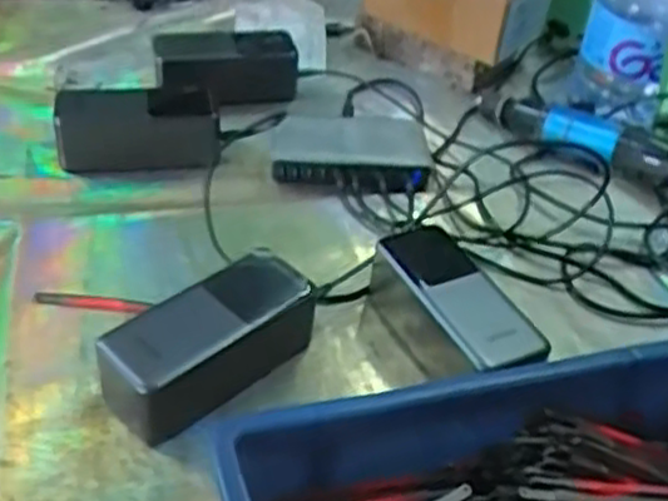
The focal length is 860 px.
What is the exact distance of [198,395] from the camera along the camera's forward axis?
1.607ft

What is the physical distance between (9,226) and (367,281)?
0.261 meters

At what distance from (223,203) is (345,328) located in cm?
16.0

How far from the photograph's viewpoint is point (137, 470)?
0.476 m

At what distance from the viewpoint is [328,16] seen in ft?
2.941

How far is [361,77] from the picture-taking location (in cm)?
82.2

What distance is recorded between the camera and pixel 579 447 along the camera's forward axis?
44.3 centimetres

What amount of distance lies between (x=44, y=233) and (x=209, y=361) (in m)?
0.195

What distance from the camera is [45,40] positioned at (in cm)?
81.5

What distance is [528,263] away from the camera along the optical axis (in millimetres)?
642

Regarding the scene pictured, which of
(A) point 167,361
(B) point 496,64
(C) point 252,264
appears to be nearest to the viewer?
(A) point 167,361

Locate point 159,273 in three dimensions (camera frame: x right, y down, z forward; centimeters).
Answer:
(-11.8, 1.6, 58.3)

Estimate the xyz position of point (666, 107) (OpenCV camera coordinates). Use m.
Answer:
(0.296, -0.128, 0.761)

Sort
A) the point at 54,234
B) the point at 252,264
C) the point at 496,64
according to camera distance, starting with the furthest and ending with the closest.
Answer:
the point at 496,64, the point at 54,234, the point at 252,264

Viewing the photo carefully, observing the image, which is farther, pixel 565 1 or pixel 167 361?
pixel 565 1

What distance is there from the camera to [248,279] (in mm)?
527

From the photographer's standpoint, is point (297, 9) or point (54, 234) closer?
point (54, 234)

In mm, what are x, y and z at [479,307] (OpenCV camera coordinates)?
(88, 34, 515)

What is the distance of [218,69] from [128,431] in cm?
36.1

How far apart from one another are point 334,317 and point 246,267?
0.073 meters

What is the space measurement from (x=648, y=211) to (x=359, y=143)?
0.798 feet

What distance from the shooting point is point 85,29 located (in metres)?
0.804

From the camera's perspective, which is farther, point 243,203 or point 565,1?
point 565,1
